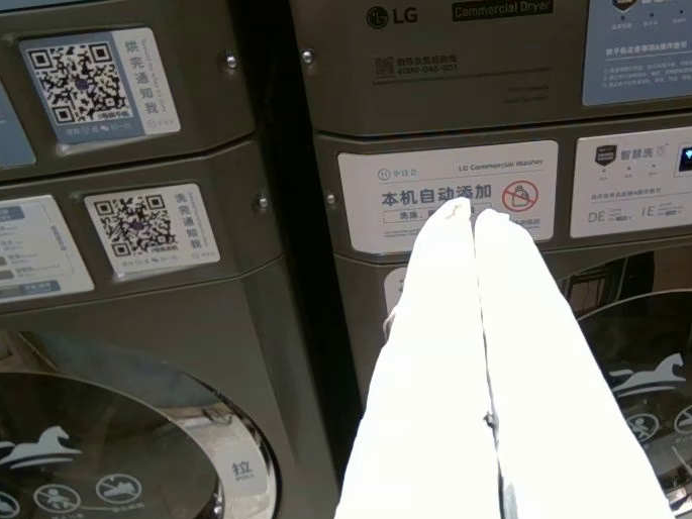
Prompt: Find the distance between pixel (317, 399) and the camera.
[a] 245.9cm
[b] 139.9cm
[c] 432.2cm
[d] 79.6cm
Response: d

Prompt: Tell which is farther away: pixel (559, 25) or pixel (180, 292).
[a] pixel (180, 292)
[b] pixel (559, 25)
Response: a

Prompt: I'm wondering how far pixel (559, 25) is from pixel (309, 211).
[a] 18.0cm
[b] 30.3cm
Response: b

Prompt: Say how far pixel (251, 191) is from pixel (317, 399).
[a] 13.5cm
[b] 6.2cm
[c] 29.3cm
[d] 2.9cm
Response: c

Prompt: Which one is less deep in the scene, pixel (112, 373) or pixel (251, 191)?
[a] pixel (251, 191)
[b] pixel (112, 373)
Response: a

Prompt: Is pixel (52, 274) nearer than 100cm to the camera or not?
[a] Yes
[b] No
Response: a

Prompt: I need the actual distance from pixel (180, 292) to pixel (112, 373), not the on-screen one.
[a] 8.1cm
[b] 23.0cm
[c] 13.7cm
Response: c

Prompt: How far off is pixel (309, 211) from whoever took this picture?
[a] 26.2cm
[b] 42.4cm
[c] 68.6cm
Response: c

